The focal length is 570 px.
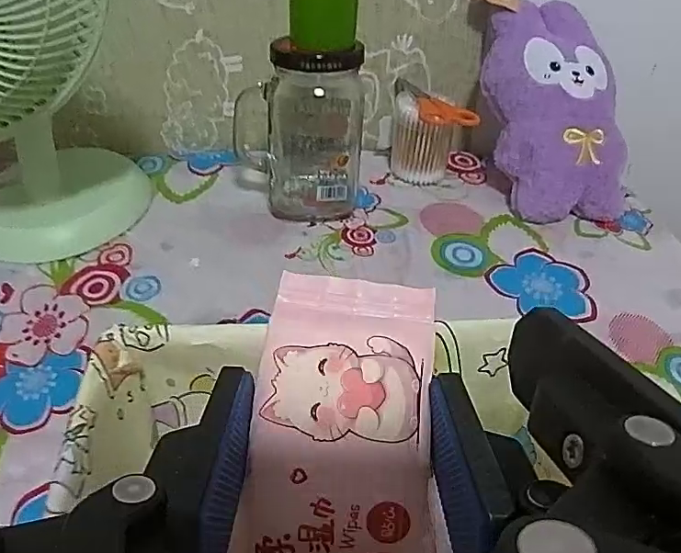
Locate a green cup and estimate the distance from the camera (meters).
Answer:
[323,12], 0.373 meters

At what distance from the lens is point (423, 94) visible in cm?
49.6

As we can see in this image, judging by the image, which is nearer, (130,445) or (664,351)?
(130,445)

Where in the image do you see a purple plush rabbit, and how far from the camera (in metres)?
[560,111], 0.452 metres

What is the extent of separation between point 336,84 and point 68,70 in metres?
0.191

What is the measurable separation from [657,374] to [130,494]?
1.185 ft

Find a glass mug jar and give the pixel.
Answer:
(316, 139)

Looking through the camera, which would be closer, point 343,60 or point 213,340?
point 213,340

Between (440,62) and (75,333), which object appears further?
(440,62)

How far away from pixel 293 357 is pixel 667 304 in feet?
1.249

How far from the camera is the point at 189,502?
0.075 metres

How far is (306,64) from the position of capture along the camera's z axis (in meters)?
0.383

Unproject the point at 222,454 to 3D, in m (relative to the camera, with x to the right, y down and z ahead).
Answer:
(-0.019, 0.030, 0.089)

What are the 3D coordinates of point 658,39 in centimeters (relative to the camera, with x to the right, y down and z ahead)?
(37.2, -27.0, 54.1)

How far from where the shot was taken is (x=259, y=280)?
1.314ft

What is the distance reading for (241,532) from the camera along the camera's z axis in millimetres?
105

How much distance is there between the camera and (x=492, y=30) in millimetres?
501

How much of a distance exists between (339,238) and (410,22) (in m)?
0.236

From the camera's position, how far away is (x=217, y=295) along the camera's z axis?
0.385m

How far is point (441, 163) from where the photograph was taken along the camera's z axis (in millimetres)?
520
